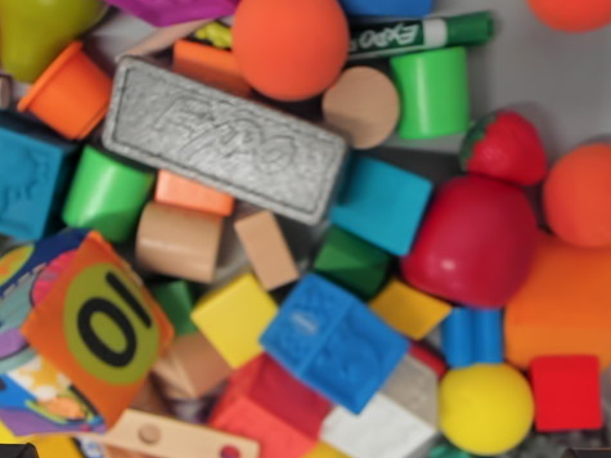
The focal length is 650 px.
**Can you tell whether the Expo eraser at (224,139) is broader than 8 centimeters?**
no

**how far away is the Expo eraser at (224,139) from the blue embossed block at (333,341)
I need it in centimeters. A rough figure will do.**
12 centimeters

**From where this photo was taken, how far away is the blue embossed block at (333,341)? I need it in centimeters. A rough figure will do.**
35 centimeters

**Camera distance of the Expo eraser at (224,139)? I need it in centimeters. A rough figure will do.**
35 centimeters

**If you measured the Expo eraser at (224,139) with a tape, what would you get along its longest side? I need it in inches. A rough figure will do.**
5 inches

